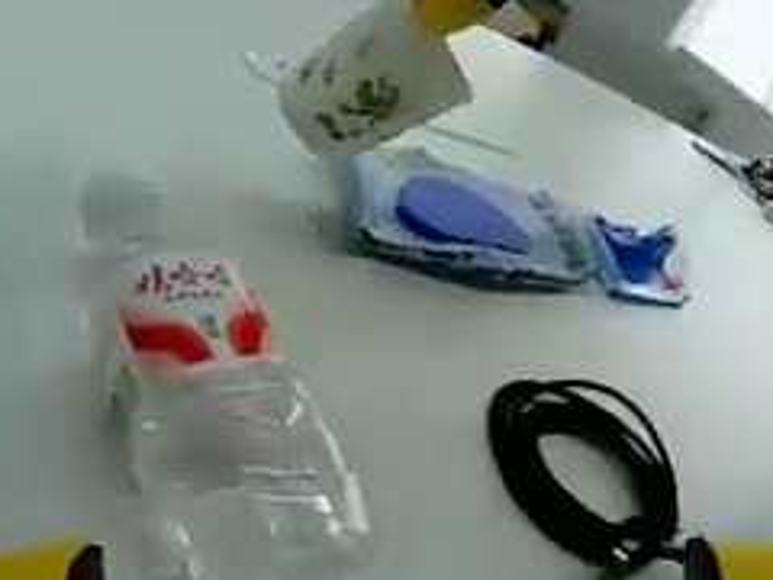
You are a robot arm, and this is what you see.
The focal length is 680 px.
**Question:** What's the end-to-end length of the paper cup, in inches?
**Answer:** Approx. 3.4 in

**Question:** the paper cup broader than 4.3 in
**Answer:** No

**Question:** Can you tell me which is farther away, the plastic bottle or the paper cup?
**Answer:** The paper cup

